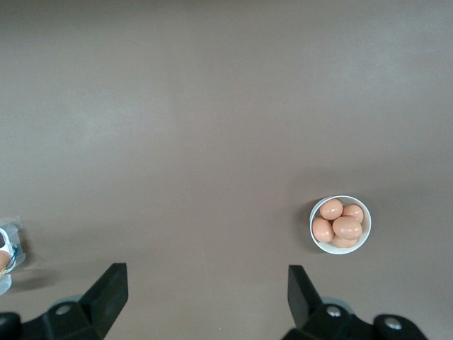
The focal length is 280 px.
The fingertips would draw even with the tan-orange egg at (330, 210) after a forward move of 0.349 meters.
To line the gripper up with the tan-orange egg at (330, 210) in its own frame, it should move 0.209 meters to the right and 0.056 meters down.
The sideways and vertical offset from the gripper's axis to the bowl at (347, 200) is 0.249 meters to the right and 0.041 meters down.
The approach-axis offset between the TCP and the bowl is 0.371 meters.
